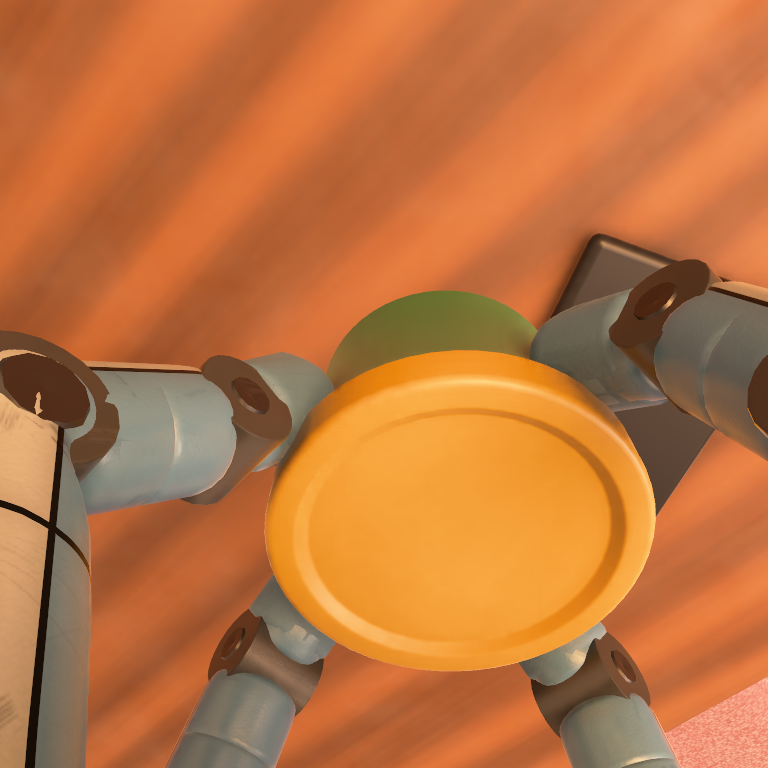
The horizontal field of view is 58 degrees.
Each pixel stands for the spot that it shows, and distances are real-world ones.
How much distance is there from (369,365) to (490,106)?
12.4 centimetres

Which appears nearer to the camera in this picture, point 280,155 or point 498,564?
point 498,564

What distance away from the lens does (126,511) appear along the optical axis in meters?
0.283

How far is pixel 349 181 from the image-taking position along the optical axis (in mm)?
219

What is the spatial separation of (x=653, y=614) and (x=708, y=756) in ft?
2.483

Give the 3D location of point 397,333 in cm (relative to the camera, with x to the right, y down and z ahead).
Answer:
(0.2, -0.9, 12.6)

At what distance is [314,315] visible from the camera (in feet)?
0.790

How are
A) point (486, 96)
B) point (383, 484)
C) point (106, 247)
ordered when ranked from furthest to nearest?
point (106, 247) > point (486, 96) > point (383, 484)

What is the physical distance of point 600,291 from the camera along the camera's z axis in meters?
0.226

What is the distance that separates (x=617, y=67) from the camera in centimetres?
20.2

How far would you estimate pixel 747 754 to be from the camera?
0.883 m

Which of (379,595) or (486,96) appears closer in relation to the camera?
(379,595)

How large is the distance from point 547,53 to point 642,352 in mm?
142

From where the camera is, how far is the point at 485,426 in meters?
0.104

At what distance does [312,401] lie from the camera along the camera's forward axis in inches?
4.47

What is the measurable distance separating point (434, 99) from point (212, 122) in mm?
68

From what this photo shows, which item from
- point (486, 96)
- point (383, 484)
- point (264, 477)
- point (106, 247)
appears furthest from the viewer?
point (264, 477)

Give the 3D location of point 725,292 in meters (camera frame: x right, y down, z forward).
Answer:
(0.043, -0.011, 0.086)

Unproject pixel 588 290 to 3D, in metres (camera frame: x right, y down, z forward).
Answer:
(0.067, -0.031, 0.226)

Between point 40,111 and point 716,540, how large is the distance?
291mm

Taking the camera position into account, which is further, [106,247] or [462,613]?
[106,247]

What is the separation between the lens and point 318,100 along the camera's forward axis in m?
0.209

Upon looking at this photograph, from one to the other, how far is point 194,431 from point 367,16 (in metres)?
0.158
